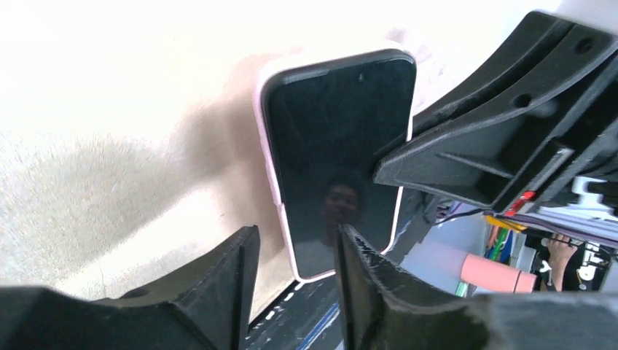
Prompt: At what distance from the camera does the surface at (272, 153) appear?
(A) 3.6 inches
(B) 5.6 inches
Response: (B)

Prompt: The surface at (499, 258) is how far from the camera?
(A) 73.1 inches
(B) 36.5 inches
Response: (B)

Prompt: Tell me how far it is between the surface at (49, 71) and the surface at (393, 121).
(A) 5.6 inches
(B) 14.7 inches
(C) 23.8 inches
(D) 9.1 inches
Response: (A)

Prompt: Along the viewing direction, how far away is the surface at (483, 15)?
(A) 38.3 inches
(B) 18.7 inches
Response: (B)

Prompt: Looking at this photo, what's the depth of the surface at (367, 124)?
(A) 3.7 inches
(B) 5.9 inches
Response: (B)

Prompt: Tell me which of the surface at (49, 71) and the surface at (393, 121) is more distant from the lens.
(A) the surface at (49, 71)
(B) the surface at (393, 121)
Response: (B)

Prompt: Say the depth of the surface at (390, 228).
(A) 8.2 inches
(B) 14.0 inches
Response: (A)

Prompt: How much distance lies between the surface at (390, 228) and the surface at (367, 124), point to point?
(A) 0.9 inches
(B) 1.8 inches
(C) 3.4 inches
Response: (C)

